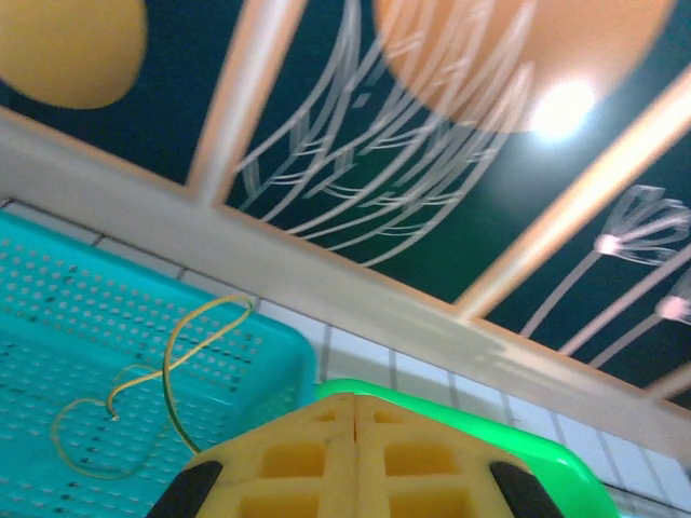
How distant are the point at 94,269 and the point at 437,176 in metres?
0.33

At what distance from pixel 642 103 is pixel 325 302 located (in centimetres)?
39.0

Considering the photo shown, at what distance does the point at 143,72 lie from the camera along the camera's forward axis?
0.38m

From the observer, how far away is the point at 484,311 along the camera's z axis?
0.55m

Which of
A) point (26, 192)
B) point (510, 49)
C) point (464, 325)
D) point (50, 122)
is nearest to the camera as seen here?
point (510, 49)

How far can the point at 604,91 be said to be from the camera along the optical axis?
0.37 metres

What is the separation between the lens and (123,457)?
354mm

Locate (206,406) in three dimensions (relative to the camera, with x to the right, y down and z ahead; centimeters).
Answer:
(-13.4, 14.2, 41.6)

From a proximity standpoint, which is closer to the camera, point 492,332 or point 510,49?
point 510,49

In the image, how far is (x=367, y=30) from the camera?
35.1cm

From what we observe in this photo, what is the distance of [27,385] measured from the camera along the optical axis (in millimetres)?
356

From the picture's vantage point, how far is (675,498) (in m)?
0.67

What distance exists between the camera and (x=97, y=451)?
0.35m

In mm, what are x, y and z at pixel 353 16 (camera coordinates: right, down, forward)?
(8, -199, 345)

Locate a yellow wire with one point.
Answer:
[165,373]

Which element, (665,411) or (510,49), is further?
(665,411)

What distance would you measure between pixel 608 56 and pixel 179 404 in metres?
0.49

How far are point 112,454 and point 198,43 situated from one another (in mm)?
354
